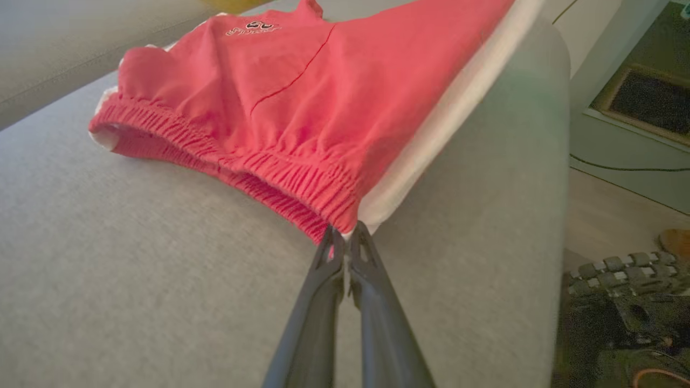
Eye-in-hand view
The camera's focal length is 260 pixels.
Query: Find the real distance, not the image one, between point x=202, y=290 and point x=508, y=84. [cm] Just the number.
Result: 37
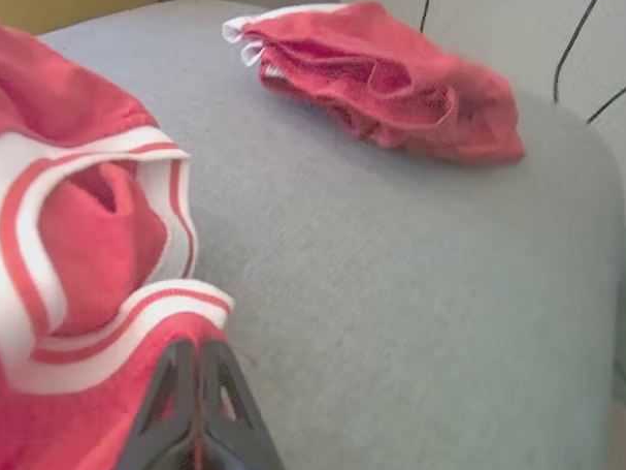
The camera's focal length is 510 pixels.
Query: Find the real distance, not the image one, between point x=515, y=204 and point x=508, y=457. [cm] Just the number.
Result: 18
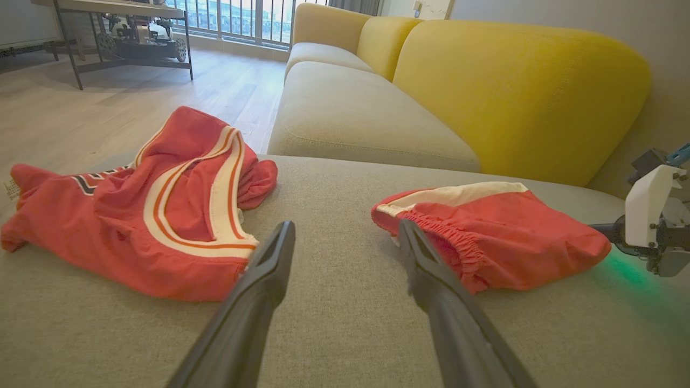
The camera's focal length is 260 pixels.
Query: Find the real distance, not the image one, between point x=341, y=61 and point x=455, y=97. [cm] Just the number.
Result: 102
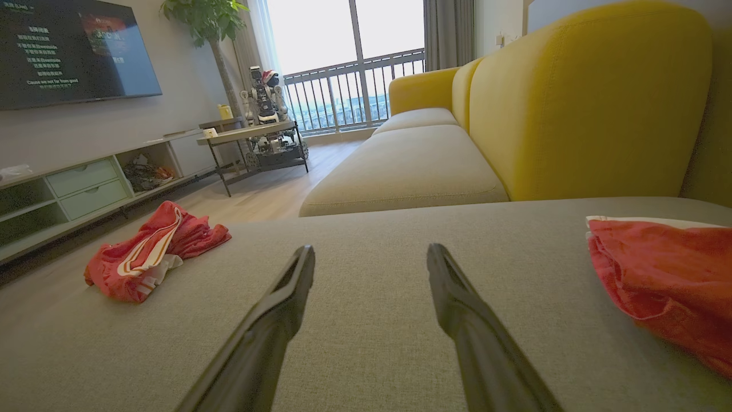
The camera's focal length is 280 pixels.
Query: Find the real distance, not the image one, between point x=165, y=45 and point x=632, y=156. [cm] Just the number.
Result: 383
